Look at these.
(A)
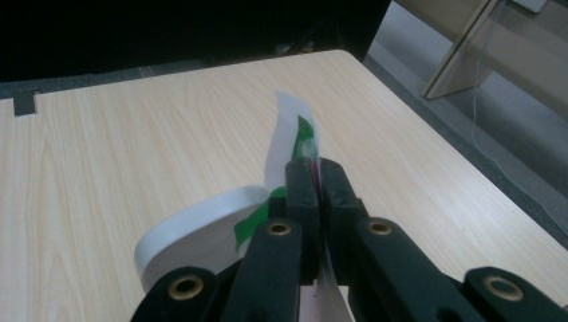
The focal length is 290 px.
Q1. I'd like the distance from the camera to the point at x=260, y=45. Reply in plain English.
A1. 109.1 cm.

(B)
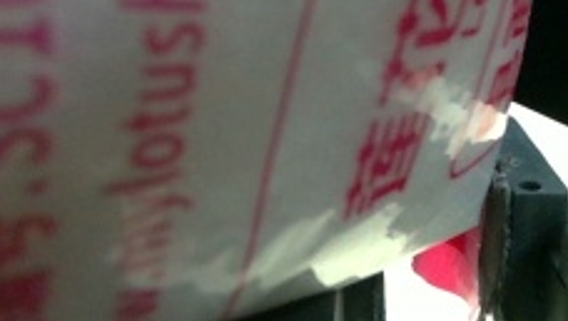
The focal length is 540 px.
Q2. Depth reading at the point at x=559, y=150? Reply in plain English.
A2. I'd estimate 29.1 cm.

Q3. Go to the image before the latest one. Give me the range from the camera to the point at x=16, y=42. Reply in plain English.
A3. 66.4 cm.

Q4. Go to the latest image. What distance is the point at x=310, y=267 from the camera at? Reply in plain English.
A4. That's 6.5 cm.

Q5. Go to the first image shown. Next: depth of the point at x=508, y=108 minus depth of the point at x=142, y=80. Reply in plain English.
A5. 132.2 cm behind.

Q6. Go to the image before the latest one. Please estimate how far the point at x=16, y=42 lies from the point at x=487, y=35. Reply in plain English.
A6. Roughly 171.1 cm.

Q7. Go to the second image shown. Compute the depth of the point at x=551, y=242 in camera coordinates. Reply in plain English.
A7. Its depth is about 7.5 cm.

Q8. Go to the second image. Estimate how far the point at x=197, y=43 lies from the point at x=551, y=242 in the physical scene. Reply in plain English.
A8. Approximately 5.9 cm.

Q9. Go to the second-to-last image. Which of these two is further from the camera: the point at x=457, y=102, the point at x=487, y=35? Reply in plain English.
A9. The point at x=457, y=102 is farther.

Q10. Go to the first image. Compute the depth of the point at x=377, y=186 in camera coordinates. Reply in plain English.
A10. I'd estimate 38.4 cm.

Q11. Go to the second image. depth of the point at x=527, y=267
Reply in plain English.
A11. It's roughly 7.6 cm from the lens.

